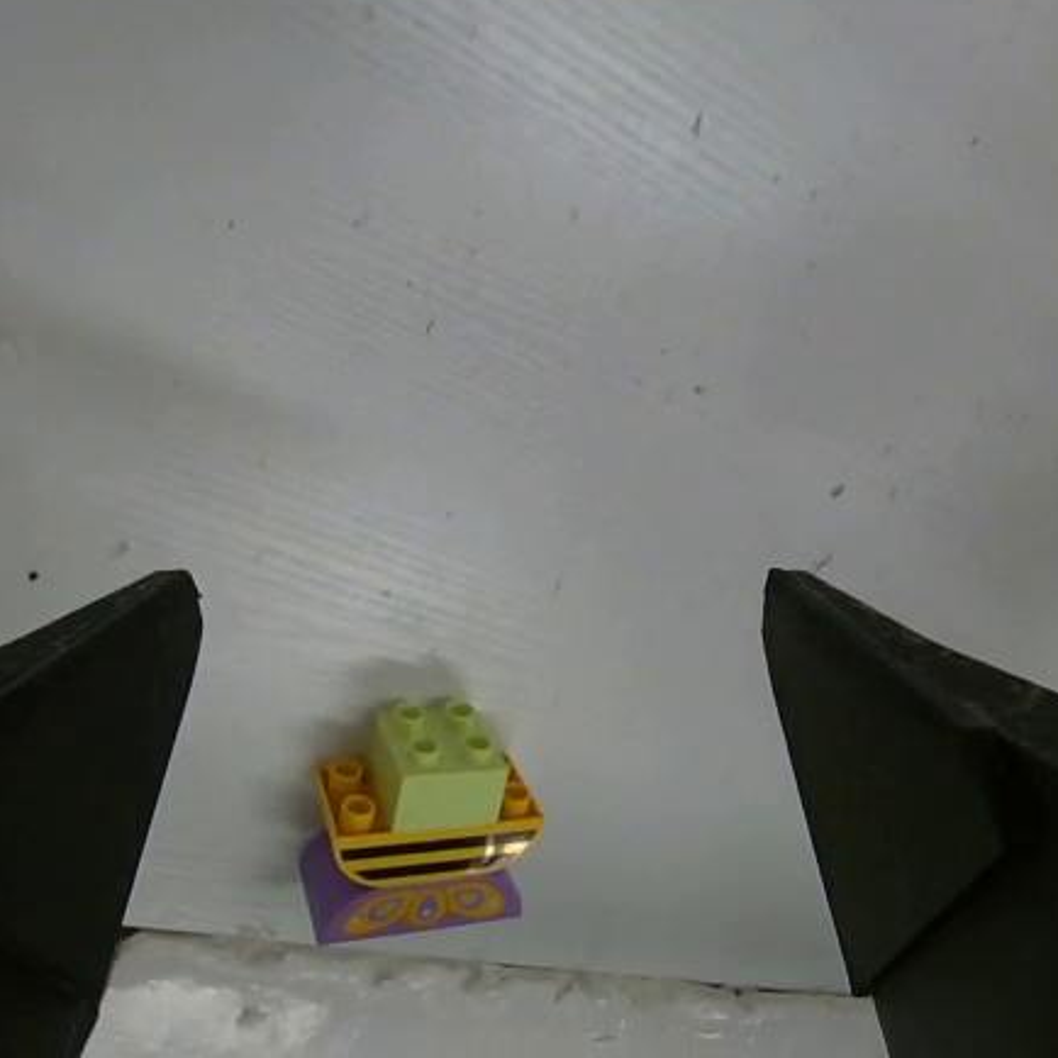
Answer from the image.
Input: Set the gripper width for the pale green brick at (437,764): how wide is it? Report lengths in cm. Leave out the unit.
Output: 3.9
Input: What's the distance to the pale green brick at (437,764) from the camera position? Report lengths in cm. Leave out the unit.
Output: 26.3
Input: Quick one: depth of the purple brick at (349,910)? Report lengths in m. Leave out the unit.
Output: 0.267
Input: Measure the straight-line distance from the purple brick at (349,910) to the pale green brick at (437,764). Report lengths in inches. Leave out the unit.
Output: 2.0
